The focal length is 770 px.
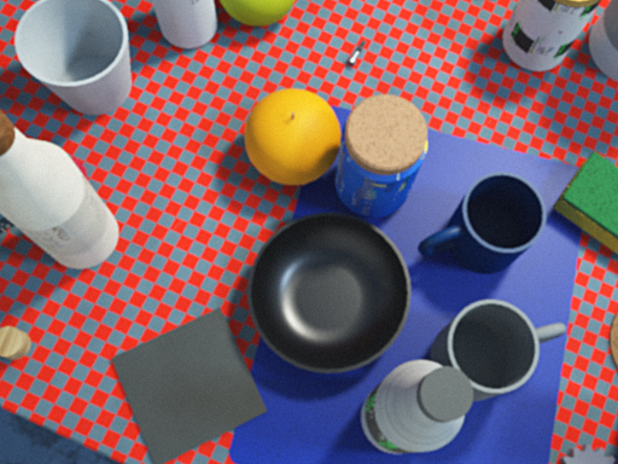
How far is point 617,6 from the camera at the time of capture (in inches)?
26.93

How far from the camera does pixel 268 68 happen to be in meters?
0.740

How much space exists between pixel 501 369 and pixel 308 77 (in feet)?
1.068

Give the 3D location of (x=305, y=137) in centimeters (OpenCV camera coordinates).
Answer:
(-0.2, -7.9, 63.9)

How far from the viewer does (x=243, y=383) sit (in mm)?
653

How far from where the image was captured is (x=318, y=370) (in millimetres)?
625

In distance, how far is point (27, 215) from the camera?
1.790 ft

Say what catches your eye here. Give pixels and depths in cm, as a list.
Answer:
- can [555,5]: 63.7 cm
- cup [77,50]: 72.4 cm
- bottle [417,407]: 45.0 cm

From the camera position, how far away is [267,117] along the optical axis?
64.4cm

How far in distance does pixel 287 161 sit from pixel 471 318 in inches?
8.12

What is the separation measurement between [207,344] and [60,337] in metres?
0.121

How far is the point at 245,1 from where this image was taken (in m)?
0.699

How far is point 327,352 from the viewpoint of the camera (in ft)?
2.141

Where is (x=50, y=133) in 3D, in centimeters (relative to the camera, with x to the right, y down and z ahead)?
(-23.2, -8.9, 71.8)
